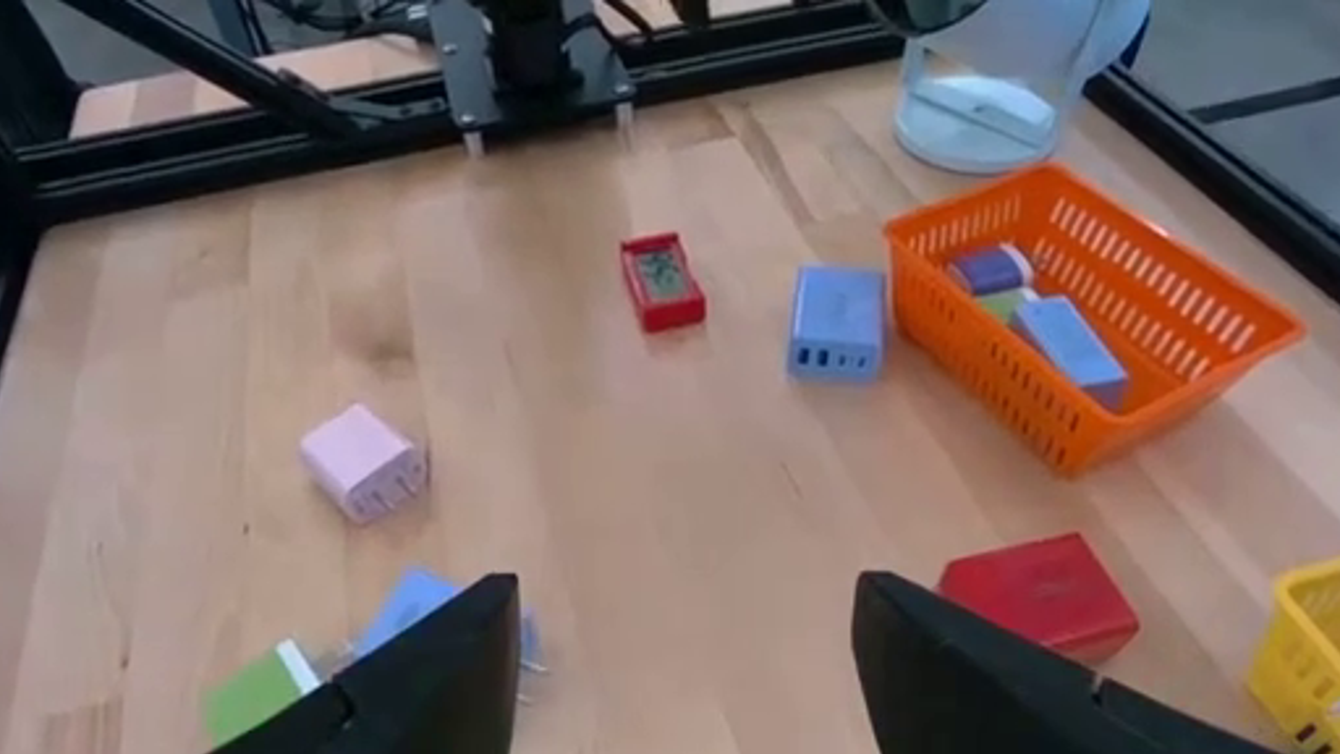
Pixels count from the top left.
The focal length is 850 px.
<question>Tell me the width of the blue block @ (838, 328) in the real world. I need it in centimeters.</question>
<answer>4.5 centimeters</answer>
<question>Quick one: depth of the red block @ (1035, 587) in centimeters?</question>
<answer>32.4 centimeters</answer>
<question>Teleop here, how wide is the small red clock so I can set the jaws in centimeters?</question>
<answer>3.6 centimeters</answer>
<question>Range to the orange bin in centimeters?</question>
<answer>40.1 centimeters</answer>
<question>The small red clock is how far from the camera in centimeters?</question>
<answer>45.6 centimeters</answer>
